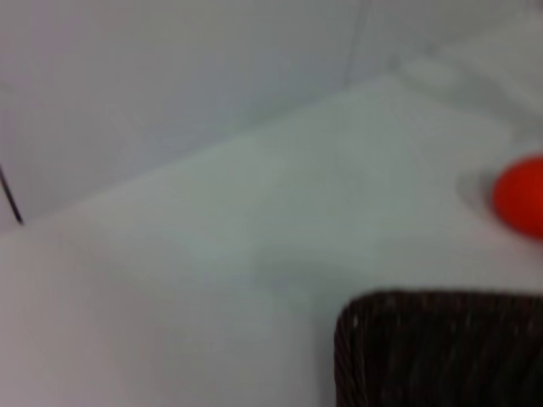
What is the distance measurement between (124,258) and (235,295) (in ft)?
0.34

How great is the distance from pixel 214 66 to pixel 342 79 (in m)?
0.19

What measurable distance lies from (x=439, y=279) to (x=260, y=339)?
176 mm

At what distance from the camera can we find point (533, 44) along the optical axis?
0.72m

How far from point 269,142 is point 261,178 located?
51 mm

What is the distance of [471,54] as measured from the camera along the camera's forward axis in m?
0.69

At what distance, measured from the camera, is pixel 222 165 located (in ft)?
1.75

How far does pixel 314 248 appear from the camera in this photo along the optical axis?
1.569ft

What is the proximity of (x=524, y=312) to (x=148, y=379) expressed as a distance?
0.29 metres

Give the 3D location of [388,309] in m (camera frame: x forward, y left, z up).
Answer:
(0.386, -0.091, -0.077)

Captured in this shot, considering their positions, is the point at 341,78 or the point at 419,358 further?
the point at 341,78

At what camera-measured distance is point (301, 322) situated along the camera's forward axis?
432 millimetres

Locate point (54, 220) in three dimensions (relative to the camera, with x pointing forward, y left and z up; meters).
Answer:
(0.477, 0.193, -0.014)

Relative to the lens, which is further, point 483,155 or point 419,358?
point 483,155

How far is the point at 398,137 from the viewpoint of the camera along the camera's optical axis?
581 mm

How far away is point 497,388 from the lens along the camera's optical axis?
1.333 ft

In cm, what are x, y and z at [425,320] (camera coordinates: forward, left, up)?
(39.2, -12.0, -8.6)

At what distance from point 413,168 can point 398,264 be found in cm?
12.6

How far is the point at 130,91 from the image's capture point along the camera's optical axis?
0.42 m

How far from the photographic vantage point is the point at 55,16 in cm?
34.7
